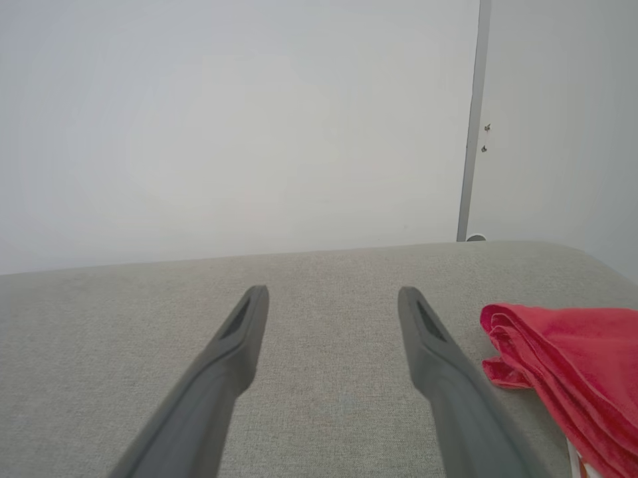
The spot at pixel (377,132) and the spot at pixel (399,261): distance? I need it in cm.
26.4 cm.
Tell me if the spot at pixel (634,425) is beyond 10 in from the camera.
No.
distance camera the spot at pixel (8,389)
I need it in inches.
11.3 in.
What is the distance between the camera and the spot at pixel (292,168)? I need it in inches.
22.8 in.
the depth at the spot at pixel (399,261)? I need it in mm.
392 mm.
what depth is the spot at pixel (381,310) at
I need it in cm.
31.5 cm.
